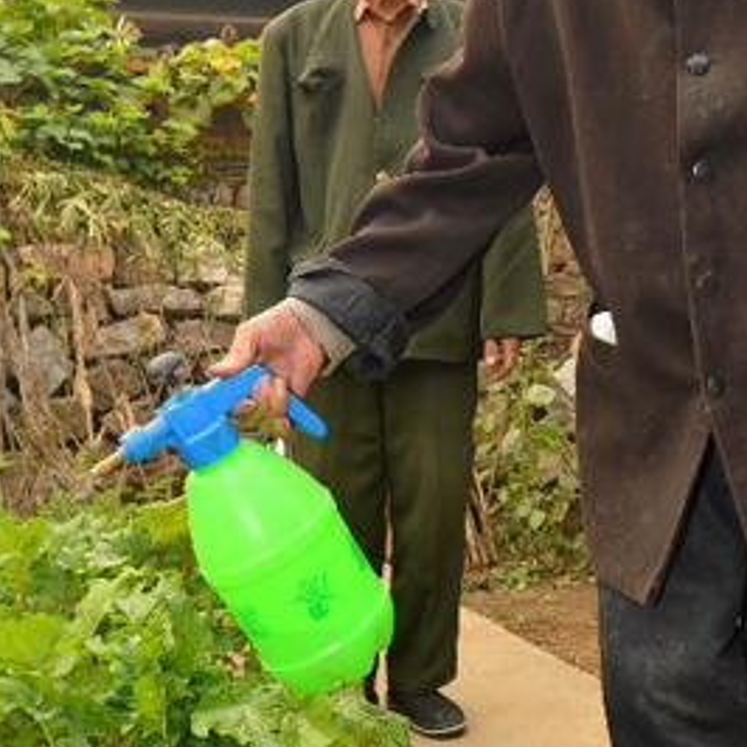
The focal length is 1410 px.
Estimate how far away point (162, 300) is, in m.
5.676
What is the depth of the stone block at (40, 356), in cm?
540.6
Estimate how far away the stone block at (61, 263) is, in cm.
543.4
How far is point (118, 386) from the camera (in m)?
5.543
